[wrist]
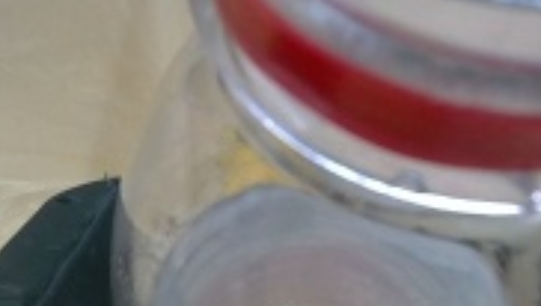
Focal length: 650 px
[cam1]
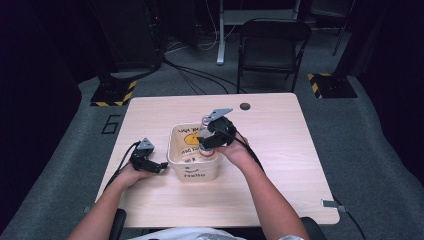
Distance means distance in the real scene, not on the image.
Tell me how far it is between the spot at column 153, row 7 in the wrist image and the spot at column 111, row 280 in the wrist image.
Around 5.0 inches
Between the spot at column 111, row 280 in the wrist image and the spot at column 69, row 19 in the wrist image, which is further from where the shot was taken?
The spot at column 69, row 19 in the wrist image
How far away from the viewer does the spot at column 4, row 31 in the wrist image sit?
Around 6.8 inches
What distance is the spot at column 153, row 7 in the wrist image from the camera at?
Around 7.6 inches
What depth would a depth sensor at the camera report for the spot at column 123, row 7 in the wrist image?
Around 7.5 inches
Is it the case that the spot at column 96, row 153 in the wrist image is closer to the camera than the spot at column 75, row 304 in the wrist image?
No
